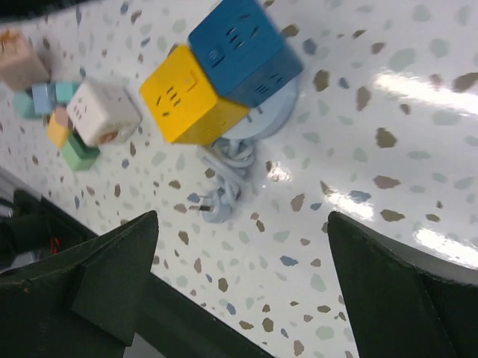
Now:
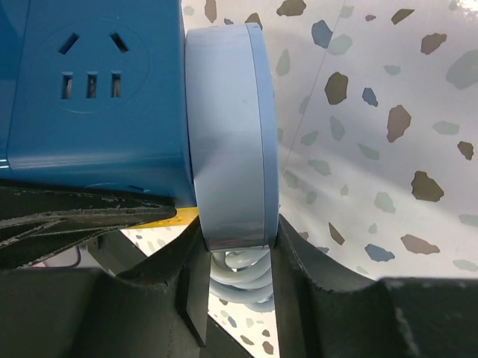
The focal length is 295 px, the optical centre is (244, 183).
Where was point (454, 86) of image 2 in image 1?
[393, 71]
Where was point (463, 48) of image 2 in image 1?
[394, 49]
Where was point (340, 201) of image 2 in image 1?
[328, 161]
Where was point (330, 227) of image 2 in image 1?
[321, 184]
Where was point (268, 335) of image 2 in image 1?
[268, 310]
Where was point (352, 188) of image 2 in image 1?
[336, 149]
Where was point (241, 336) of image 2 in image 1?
[240, 323]
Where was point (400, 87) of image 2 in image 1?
[362, 75]
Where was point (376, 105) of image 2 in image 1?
[348, 88]
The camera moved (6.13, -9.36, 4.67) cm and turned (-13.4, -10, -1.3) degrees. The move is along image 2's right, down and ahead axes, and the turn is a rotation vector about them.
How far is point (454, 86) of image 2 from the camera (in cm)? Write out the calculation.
In image 1: (393, 71)
Lens distortion: small
Without the rotation = (393, 71) rotated by (13.4, 10, 1.3) degrees = (497, -34)
Parallax in y = -34 - 86 = -120 px
Pixels from centre = -34 - 183 = -217 px
Depth = (focal length · move down - pixels from centre · move ahead) / parallax = (295 · (-9.36) - (-217) · 4.67) / (-120) = (-2761.2 - (-1013.39)) / (-120) = -1747.81 / (-120) = 14.6 cm
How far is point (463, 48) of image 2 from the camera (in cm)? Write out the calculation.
In image 1: (394, 49)
Lens distortion: small
Without the rotation = (394, 49) rotated by (13.4, 10, 1.3) degrees = (504, -67)
Parallax in y = -67 - 48 = -115 px
Pixels from centre = -67 - 183 = -250 px
Depth = (focal length · move down - pixels from centre · move ahead) / parallax = (295 · (-9.36) - (-250) · 4.67) / (-115) = (-2761.2 - (-1167.5)) / (-115) = -1593.7 / (-115) = 13.9 cm
